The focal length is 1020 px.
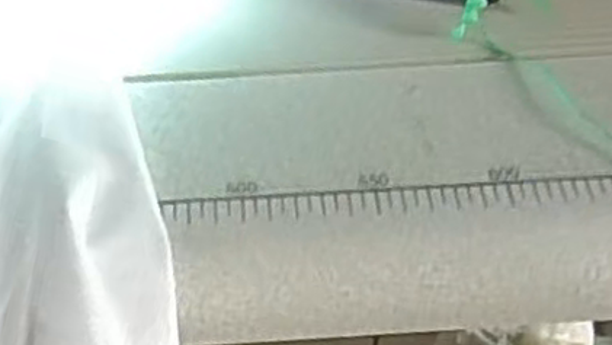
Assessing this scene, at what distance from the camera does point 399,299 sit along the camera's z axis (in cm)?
37.1

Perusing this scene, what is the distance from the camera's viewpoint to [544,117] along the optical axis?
406 mm

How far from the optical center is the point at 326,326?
373 millimetres

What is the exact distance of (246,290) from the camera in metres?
0.365

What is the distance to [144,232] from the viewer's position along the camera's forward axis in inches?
14.11

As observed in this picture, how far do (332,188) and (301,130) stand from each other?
30 millimetres

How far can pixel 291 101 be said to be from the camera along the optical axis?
1.339 ft

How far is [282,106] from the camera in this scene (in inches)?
15.99

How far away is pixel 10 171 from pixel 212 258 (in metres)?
0.079

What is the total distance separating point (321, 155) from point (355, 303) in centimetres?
5.9

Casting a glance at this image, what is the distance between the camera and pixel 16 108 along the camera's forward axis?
0.380m

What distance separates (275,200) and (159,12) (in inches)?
4.51

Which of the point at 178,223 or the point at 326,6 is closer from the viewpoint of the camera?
the point at 178,223

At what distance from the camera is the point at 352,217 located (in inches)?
14.70

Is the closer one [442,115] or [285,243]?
[285,243]

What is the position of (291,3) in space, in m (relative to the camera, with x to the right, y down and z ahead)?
(-0.007, -0.074, 0.451)

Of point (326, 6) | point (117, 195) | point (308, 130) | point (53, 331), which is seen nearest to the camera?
point (53, 331)

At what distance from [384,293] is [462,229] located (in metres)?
0.037

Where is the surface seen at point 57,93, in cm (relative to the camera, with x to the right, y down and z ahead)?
(-9.7, -3.1, 39.3)

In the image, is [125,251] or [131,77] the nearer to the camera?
[125,251]

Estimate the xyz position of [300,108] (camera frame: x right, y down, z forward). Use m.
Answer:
(-0.002, -0.025, 0.406)

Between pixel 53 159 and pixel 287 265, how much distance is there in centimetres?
9.3

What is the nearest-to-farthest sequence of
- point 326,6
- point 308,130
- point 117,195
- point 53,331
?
point 53,331 → point 117,195 → point 308,130 → point 326,6
